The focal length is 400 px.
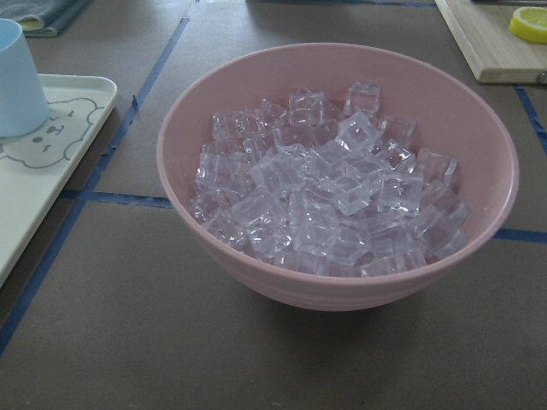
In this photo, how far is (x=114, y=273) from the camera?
0.918 feet

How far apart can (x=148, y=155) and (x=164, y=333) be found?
17.1 cm

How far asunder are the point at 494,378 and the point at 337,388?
93 millimetres

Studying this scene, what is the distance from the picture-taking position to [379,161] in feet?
0.895

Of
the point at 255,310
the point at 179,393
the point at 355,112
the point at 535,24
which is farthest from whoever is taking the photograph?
the point at 535,24

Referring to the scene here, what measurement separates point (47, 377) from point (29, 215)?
0.445ft

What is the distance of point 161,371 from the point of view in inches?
9.30

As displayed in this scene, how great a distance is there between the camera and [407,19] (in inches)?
20.68

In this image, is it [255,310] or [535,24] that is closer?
[255,310]

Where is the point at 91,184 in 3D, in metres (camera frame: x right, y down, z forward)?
(-0.154, -0.020, 0.336)

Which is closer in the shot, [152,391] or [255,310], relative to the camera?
[152,391]

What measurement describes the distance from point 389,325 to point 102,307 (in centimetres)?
18.8

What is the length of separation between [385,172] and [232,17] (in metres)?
0.378

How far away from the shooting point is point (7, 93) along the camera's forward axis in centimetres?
34.2

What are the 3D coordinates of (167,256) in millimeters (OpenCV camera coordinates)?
(-77, 36, 288)

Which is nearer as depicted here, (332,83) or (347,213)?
(347,213)

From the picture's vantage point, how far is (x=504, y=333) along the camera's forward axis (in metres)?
0.249

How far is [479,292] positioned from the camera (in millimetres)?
268

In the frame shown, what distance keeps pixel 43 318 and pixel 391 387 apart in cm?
22.2

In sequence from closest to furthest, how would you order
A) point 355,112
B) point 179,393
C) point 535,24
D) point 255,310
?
point 179,393 < point 255,310 < point 355,112 < point 535,24

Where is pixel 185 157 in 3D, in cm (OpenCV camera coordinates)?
(-5.6, -3.2, 25.2)

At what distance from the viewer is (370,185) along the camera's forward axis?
0.256 meters

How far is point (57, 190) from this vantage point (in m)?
0.319
